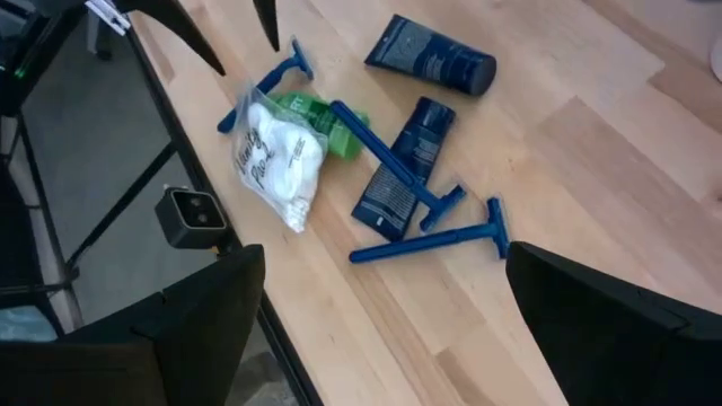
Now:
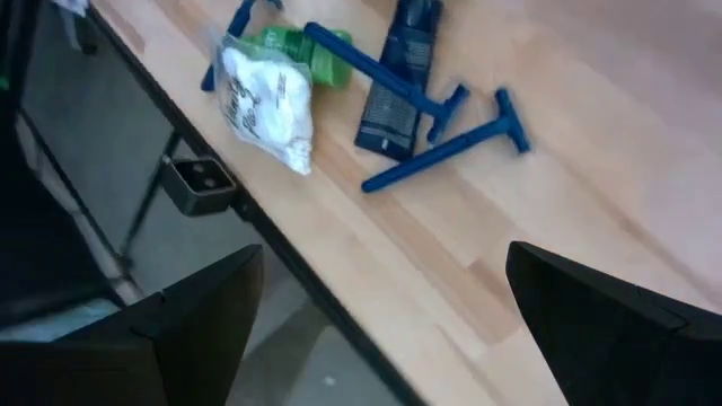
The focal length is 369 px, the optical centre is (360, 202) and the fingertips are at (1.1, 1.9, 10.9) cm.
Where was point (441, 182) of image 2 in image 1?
[425, 269]
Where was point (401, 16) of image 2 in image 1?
[417, 115]
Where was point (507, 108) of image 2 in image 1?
[496, 216]
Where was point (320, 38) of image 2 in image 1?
[343, 116]
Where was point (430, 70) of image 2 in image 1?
[434, 166]
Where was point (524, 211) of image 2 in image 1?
[495, 312]
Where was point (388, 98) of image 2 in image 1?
[392, 181]
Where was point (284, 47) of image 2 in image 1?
[307, 114]
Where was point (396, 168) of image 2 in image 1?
[386, 246]
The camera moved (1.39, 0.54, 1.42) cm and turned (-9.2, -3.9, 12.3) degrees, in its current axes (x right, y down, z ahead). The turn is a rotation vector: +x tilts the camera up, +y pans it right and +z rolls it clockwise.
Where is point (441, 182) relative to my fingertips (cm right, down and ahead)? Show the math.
Match in image 1: (425, 269)
Lens distortion: small
Corrected for the turn = (425, 269) rotated by (9.2, 3.9, -12.3) degrees = (457, 192)
Disparity in x = 457 - 441 = 16 px
Pixels from centre = 457 - 360 = 97 px
Depth = (focal length × move right - pixels from centre × move ahead) / disparity = (369 × 1.39 - 97 × 1.42) / 16 = (512.91 - 137.74) / 16 = 375.17 / 16 = 23.4 cm
Right of the camera = (x - centre x) × depth / focal length = (441 - 360) × 23.4 / 369 = 5.1 cm
Down from the camera = (y - centre y) × depth / focal length = (182 - 202) × 23.4 / 369 = -1.3 cm
Offset = (right, down, depth) - fingertips = (5.1, -1.3, 23.4) - (1.1, 1.9, 10.9) = (4.0, -3.2, 12.5) cm
Between the fingers? no
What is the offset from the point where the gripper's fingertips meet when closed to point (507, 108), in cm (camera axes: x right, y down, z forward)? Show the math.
Match in image 1: (496, 216)
Lens distortion: small
Corrected for the turn = (496, 216) rotated by (9.2, 3.9, -12.3) degrees = (521, 123)
Disparity in y = 123 - 108 = 15 px
Pixels from centre = 123 - 202 = -79 px
Depth = (focal length × move down - pixels from centre × move ahead) / disparity = (369 × 0.54 - (-79) × 1.42) / 15 = (199.26 - (-112.18)) / 15 = 311.44 / 15 = 20.8 cm
Right of the camera = (x - centre x) × depth / focal length = (507 - 360) × 20.8 / 369 = 8.3 cm
Down from the camera = (y - centre y) × depth / focal length = (108 - 202) × 20.8 / 369 = -5.3 cm
Offset = (right, down, depth) - fingertips = (8.3, -5.3, 20.8) - (1.1, 1.9, 10.9) = (7.2, -7.2, 9.9) cm
Between the fingers? no
